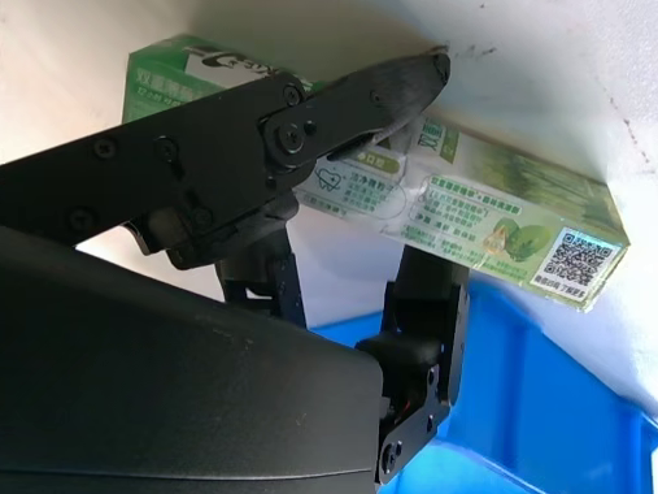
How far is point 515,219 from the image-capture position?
0.398ft

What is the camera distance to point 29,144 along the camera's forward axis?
208mm

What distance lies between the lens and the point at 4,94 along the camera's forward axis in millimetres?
190

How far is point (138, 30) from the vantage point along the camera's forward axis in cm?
15.4

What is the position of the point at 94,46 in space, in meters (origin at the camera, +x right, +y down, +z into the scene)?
(-0.075, -0.064, 0.163)

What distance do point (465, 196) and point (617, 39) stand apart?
5.0 centimetres

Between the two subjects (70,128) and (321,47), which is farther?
(70,128)

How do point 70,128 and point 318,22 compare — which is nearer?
point 318,22

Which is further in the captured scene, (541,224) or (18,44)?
(18,44)

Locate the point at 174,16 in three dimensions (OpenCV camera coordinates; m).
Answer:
(-0.045, -0.067, 0.146)

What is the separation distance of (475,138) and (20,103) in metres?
0.166

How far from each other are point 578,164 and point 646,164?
0.018 metres

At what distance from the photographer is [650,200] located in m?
0.147

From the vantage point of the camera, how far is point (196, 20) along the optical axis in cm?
14.5

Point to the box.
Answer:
(493, 213)

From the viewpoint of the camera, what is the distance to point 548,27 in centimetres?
11.7

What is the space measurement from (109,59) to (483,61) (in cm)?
11.8

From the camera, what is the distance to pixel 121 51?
161 millimetres
